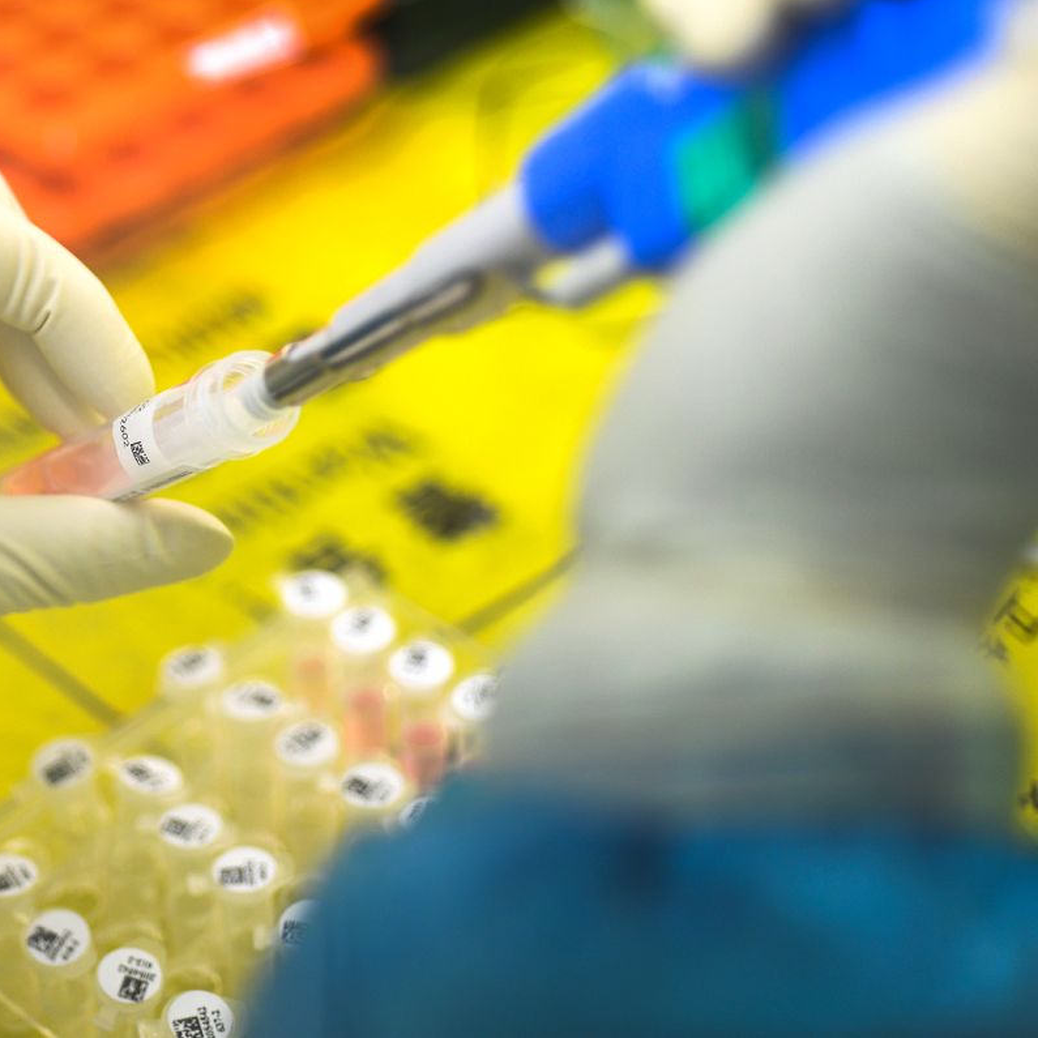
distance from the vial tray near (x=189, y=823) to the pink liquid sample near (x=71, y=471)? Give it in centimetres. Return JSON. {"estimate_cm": 7.8}
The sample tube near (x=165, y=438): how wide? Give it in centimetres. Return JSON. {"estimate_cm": 1.4}
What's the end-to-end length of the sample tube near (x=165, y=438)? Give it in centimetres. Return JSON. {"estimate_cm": 5.0}
